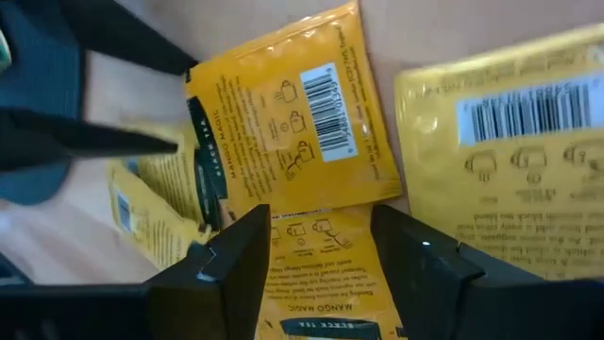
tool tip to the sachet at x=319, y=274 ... 26 millimeters
